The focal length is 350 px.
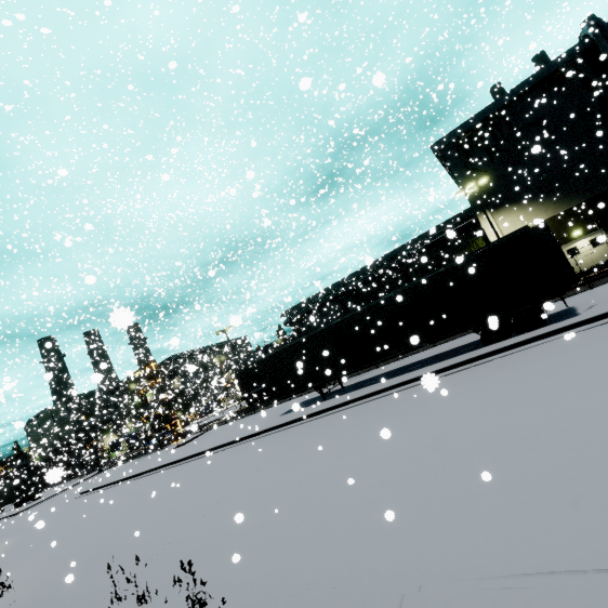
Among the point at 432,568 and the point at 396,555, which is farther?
the point at 396,555

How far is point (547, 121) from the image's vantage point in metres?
28.8

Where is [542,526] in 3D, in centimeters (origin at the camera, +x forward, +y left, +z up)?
(389, -267, -250)

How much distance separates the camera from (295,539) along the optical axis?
5.93 meters

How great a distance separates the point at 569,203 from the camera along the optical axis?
28.5 metres

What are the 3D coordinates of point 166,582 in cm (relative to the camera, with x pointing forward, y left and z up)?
(639, 262, -529)

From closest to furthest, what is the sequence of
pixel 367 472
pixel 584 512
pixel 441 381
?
1. pixel 584 512
2. pixel 367 472
3. pixel 441 381

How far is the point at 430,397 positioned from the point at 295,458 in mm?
4780

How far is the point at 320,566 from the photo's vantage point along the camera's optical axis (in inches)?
191

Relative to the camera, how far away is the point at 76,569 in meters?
9.45

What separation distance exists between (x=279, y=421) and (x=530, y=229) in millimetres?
14421

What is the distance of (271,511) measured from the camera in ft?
25.1

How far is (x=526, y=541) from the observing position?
3763 millimetres

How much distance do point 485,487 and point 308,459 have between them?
241 inches

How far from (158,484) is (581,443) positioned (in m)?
18.2

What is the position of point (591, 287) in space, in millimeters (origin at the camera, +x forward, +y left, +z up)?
(17844, -14481, 804)

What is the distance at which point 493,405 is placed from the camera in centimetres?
822

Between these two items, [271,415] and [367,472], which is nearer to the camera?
[367,472]

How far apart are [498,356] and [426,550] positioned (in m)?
9.95

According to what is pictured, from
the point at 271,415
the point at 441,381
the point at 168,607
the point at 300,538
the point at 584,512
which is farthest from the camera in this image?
the point at 271,415

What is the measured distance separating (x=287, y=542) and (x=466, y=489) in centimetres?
315

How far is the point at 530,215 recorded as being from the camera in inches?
1177

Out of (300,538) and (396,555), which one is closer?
(396,555)
